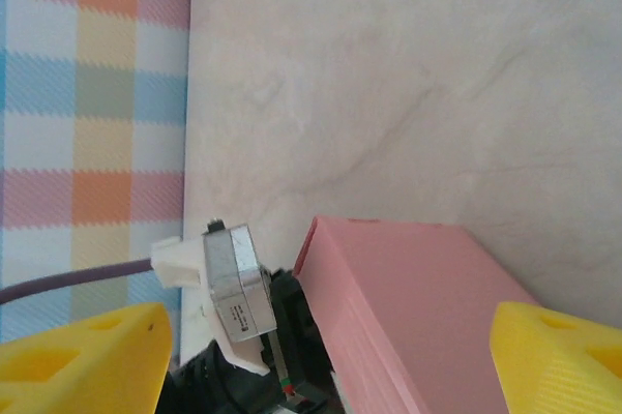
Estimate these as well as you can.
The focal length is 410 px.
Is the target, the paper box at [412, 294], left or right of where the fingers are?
right
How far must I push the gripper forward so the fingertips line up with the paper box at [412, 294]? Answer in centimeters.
6.2 cm
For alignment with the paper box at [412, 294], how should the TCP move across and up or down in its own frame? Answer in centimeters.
3.5 cm to the right and 4.8 cm down
